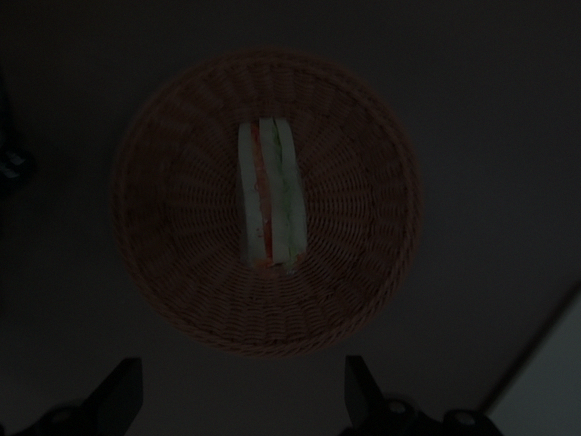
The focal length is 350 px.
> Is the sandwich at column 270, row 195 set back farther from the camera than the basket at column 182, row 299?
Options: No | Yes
No
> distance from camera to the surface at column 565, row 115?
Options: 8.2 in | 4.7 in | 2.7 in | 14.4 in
14.4 in
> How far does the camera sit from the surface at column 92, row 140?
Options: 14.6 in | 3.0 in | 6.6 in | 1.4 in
14.6 in
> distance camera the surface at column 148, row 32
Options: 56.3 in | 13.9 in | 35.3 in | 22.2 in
13.9 in
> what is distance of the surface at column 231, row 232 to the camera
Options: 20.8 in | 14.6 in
14.6 in
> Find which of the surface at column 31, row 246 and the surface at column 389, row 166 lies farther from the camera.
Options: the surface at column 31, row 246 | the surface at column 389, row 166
the surface at column 31, row 246
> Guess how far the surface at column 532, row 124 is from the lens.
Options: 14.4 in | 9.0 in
14.4 in
